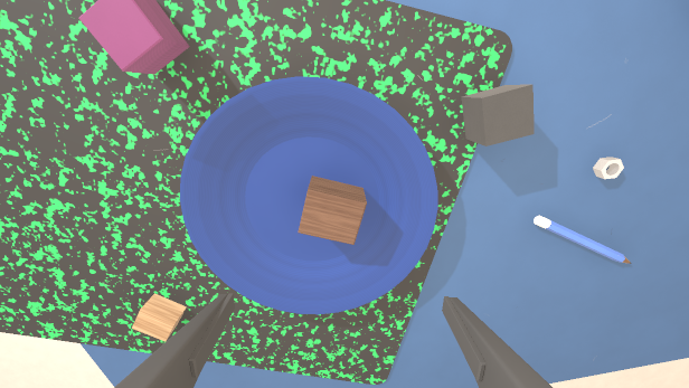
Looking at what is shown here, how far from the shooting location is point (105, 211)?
24.0 centimetres

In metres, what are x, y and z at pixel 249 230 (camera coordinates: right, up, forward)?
(-0.083, -0.033, 0.244)

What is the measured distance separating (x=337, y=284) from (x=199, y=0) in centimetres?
24.1

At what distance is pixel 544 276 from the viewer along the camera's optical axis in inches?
10.92

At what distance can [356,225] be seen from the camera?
20.6 centimetres

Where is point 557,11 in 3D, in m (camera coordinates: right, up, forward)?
(0.149, 0.128, 0.199)

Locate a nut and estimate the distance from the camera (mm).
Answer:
[611,170], 237 mm

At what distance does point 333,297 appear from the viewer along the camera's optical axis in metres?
0.254

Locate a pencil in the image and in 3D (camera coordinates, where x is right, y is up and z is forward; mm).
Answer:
(579, 239), at (210, -42, 254)

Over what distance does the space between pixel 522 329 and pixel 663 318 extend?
14.7 centimetres

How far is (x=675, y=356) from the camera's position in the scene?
1.046 feet

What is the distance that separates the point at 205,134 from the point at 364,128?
113 millimetres

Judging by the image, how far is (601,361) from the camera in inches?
12.58

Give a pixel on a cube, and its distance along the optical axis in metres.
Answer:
[499, 114], 0.188 metres

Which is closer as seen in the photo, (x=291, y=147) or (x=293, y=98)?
(x=293, y=98)

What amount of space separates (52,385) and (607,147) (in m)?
2.347

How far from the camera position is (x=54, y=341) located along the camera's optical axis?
4.376 ft

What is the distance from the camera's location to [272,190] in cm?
23.3

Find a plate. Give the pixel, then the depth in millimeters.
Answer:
(270, 181), 230 millimeters

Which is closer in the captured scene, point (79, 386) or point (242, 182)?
point (242, 182)

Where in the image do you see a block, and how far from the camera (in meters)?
(332, 210), 0.202 meters
